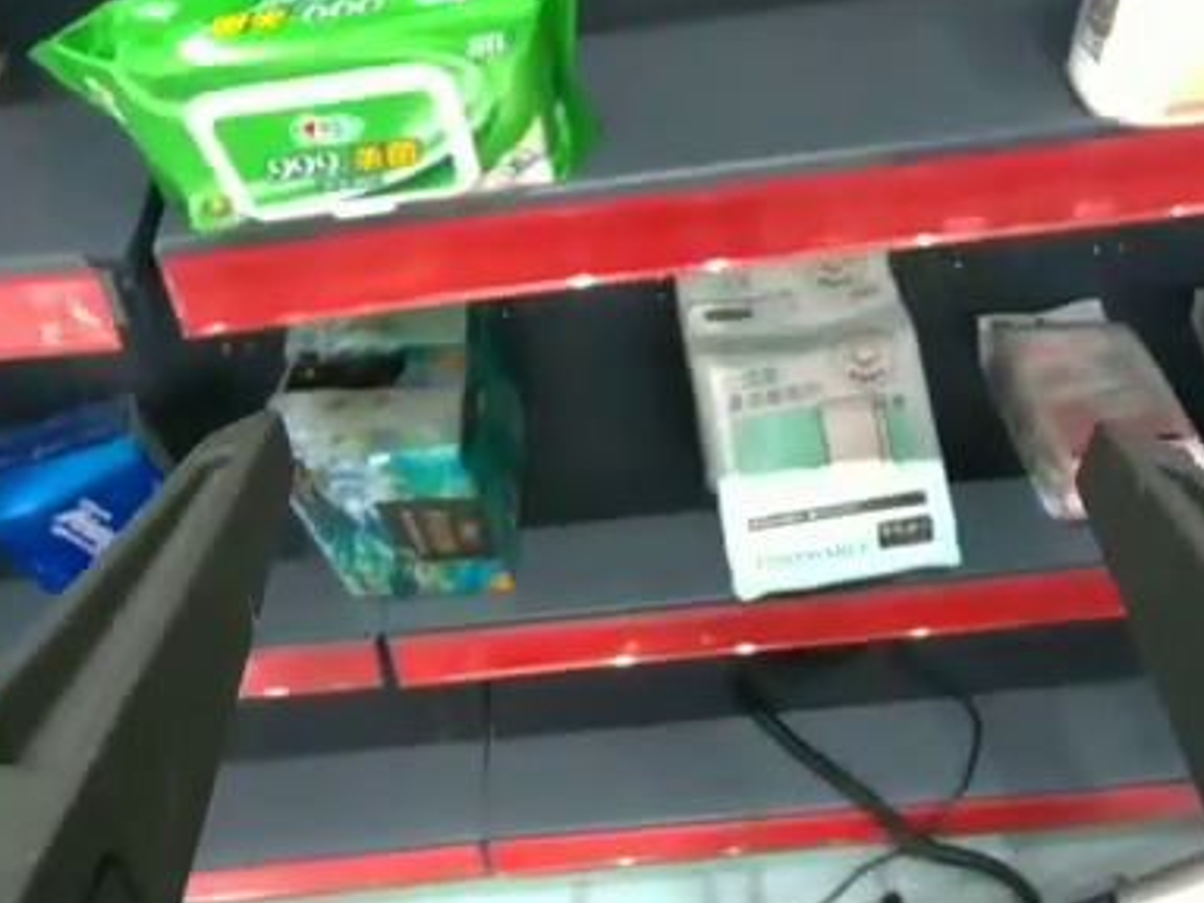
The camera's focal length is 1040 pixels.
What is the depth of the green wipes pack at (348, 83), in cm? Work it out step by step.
Actual size ~ 19.1 cm
Edges: (125, 124), (574, 43)
Apparent size = sqrt((574 - 125)**2 + (124 - 43)**2) = 456 px
Depth = focal length * actual size / apparent size = 1040 * 19.1 / 456 = 43.6 cm
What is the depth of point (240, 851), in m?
1.042
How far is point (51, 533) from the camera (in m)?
0.781
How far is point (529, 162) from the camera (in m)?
0.468
